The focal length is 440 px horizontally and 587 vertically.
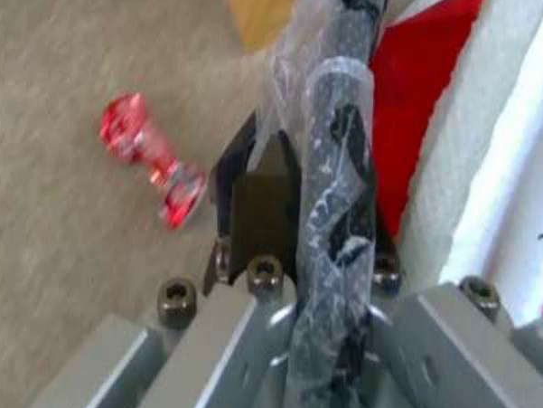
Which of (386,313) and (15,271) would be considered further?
(15,271)

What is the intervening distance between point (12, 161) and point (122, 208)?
10.8 centimetres

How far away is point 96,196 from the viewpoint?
42.0 cm

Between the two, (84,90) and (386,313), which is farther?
(84,90)

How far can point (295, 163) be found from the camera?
12.4cm

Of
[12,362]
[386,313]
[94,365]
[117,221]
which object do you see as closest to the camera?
[94,365]

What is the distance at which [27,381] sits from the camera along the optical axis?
0.37 meters

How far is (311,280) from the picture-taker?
103 millimetres

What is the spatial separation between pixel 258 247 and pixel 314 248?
0.048 feet

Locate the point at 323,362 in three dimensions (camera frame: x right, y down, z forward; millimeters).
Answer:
(11, 26, 99)

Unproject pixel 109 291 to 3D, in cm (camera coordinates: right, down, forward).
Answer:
(-14.9, 6.0, 40.2)

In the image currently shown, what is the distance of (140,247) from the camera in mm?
421

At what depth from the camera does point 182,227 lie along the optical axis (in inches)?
17.19

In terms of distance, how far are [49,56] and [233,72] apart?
0.20m

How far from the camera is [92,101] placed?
44.2cm

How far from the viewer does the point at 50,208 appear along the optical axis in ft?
1.33

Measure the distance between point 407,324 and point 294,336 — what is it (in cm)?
2.4

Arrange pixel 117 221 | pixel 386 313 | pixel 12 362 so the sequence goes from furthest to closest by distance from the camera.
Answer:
pixel 117 221 → pixel 12 362 → pixel 386 313

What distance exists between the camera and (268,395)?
9.9 cm

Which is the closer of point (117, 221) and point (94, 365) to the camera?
point (94, 365)

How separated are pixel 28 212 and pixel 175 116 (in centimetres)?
15.9

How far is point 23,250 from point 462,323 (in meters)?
0.40

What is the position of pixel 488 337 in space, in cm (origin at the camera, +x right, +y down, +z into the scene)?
(3.9, 1.8, 8.1)
